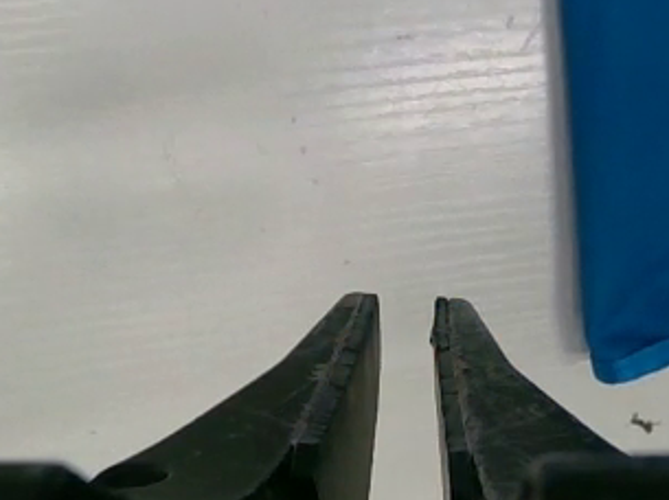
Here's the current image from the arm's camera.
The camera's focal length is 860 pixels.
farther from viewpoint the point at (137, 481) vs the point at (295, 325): The point at (295, 325)
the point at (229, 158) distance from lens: 8.5 inches
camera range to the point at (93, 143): 8.1 inches
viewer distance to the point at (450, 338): 4.6 inches
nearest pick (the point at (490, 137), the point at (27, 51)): The point at (27, 51)
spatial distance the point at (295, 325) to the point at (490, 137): 2.9 inches
